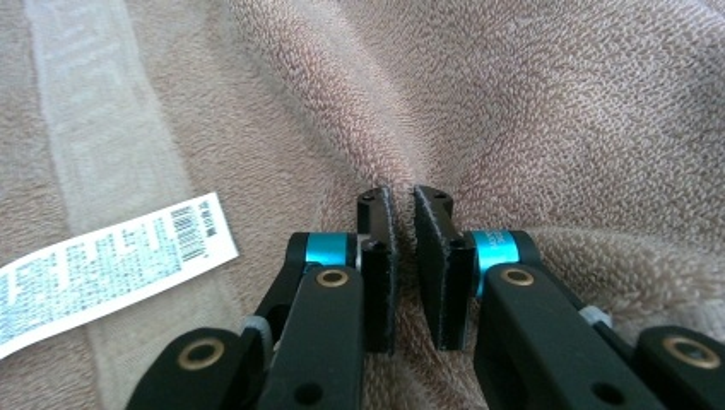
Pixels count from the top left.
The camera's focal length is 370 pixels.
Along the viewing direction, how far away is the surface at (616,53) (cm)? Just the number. 15.1
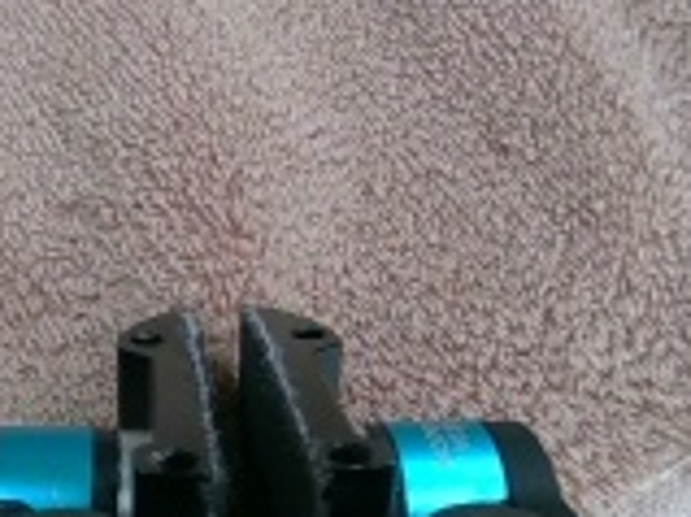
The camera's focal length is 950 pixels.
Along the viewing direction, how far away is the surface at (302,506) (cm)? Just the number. 8.3
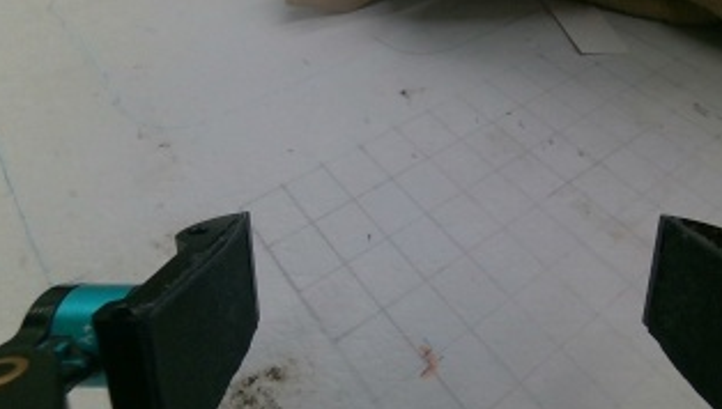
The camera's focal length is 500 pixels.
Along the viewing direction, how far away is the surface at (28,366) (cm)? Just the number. 6.5
